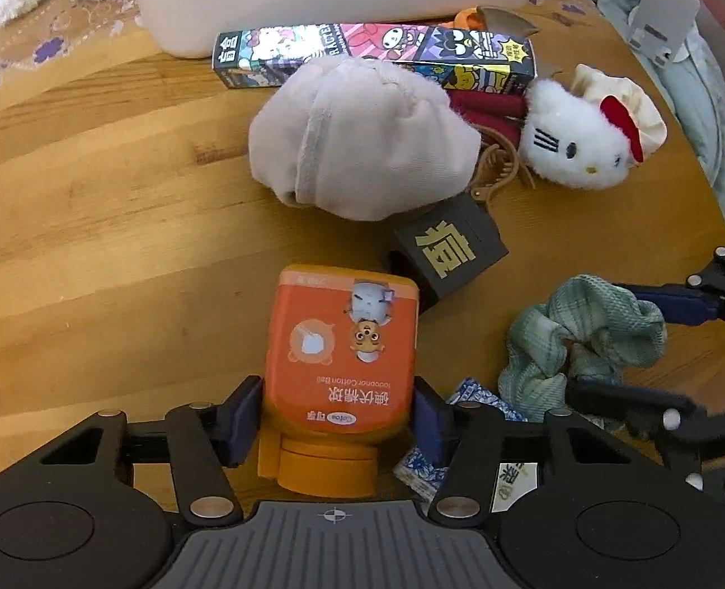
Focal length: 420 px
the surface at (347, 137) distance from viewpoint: 150 millimeters
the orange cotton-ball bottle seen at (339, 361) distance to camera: 133 millimeters
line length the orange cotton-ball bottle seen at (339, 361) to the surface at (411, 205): 75 millimeters
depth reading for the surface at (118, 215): 192 millimeters
